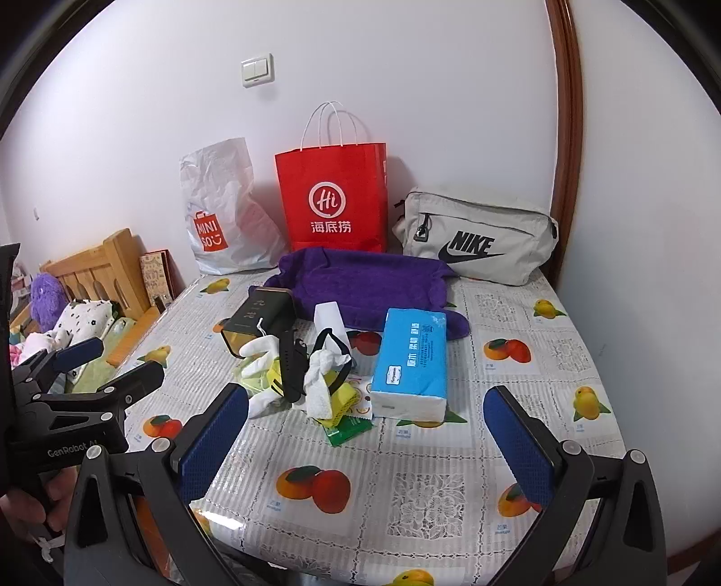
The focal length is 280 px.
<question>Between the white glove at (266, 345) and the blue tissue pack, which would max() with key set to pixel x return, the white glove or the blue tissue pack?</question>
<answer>the blue tissue pack</answer>
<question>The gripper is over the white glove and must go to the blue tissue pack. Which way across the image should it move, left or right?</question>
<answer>right</answer>
